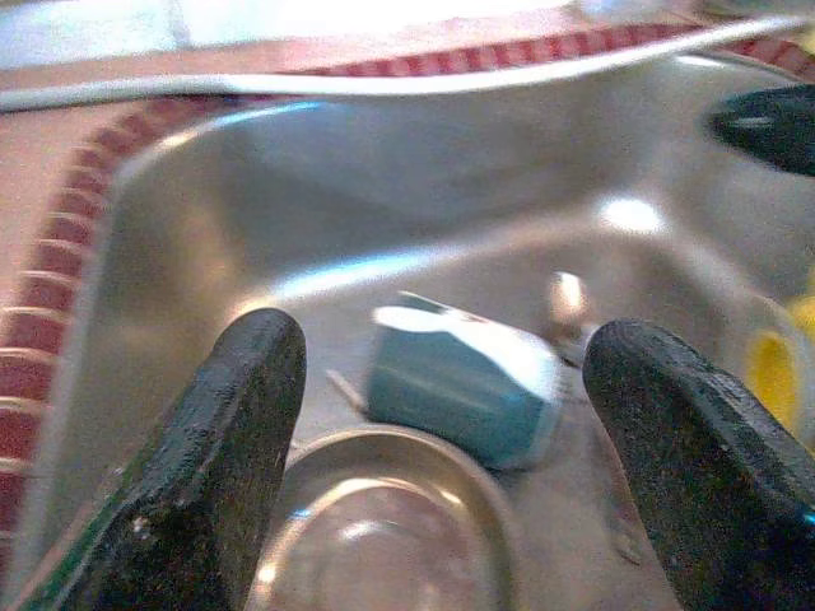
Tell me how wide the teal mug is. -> Probably around 6.7cm.
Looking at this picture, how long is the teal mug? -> It comes to about 10.0cm.
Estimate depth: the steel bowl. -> That's 24.9cm.
